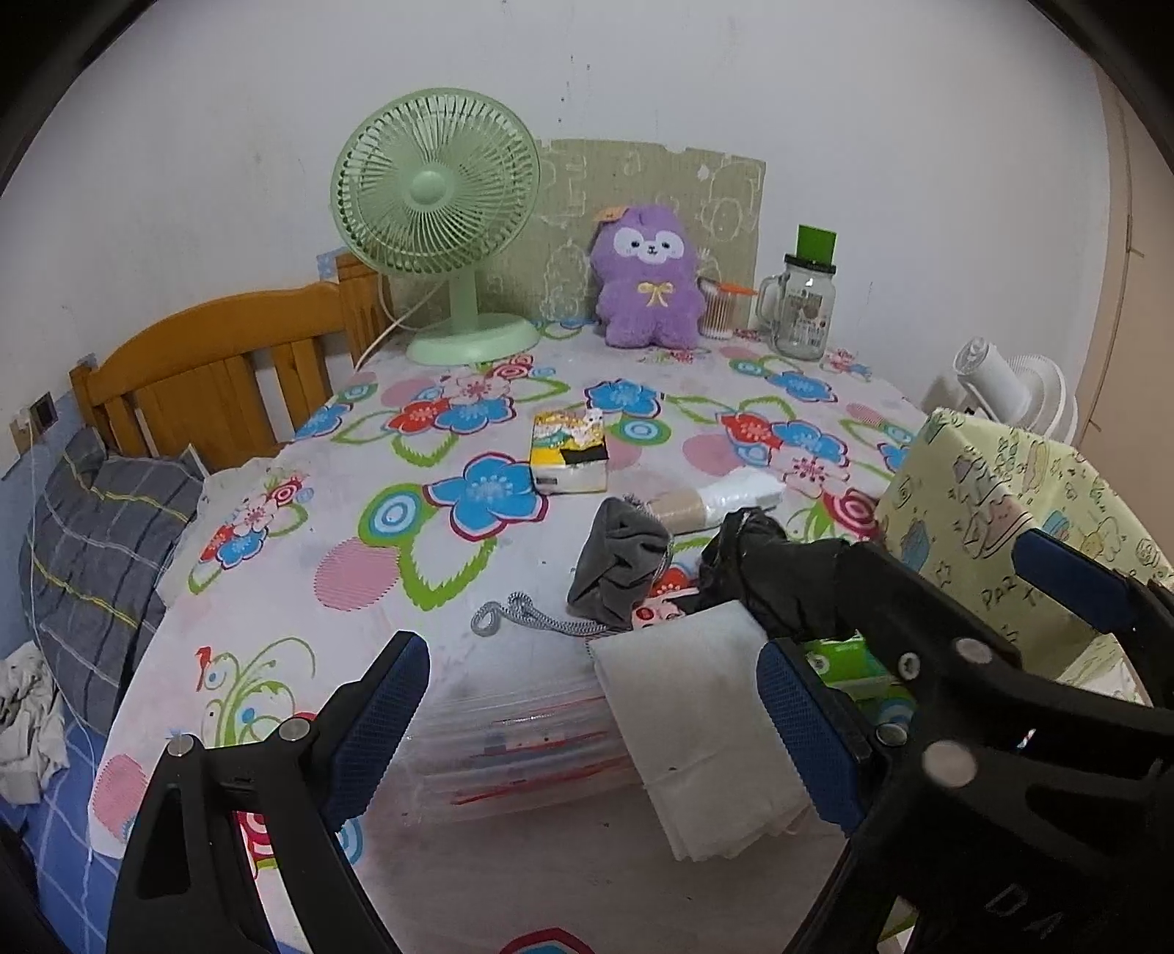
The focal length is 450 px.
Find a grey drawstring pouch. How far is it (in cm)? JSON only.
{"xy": [625, 551], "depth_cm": 18.9}
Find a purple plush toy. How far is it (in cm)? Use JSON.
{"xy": [642, 256], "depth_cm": 49.3}
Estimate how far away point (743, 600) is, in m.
0.18
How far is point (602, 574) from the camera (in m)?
0.20
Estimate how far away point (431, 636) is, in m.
0.20
